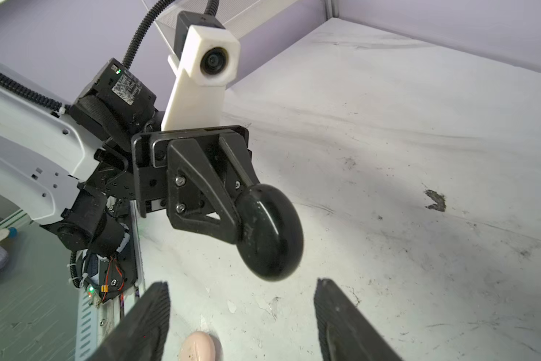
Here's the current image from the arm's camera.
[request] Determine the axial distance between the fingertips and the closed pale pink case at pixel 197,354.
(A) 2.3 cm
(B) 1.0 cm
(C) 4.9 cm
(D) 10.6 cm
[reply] D
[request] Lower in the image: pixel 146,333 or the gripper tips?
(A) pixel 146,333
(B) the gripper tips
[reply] A
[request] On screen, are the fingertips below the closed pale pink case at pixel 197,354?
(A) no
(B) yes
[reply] A
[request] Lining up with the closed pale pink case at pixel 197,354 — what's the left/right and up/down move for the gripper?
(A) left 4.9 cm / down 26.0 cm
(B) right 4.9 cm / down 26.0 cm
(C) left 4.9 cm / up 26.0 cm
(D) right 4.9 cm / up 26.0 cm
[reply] A
